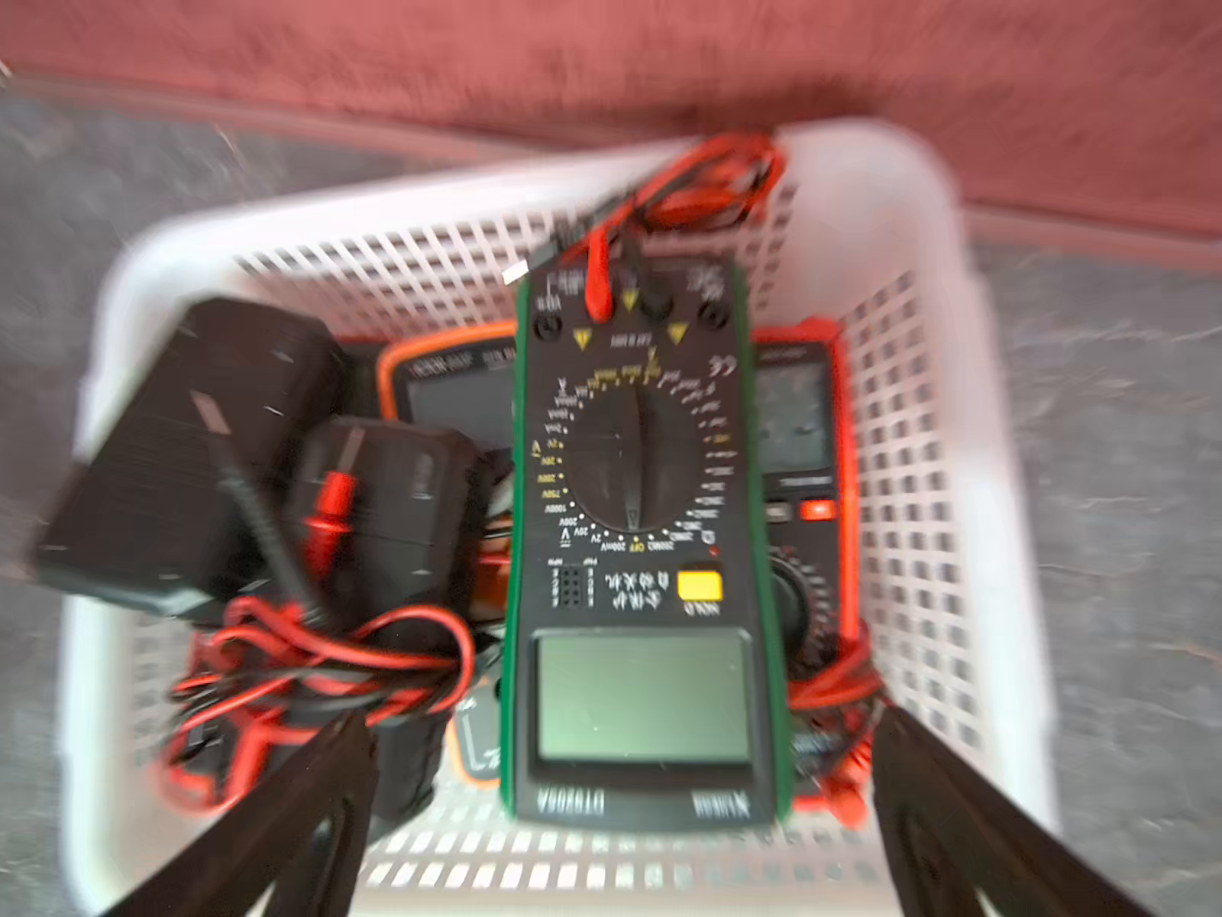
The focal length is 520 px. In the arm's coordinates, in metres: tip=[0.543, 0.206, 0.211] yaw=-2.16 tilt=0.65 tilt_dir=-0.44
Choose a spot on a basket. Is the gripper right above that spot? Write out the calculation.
Basket: pixel (922, 189)
Spot straight below the gripper: (639, 671)
Gap right in the picture ≈ 0.102 m
Gap up in the picture ≈ 0.153 m
Picture right, in the arm's axes = (cos(yaw), sin(yaw)) = (cos(-2.16), sin(-2.16)) = (-0.556, -0.831)
Picture up, in the arm's axes = (-sin(yaw), cos(yaw)) = (0.831, -0.556)
Move = gap right * picture right + gap up * picture up = 0.102 * (-0.556, -0.831) + 0.153 * (0.831, -0.556) = (0.070, -0.170) m
New position = tip + move = (0.543, 0.206) + (0.070, -0.170) = (0.613, 0.036) m
Distance to move = sqrt(0.070^2 + (-0.170)^2) = 0.184 m
Lined up (within 0.02 m)? 0.184 >= 0.02, so no
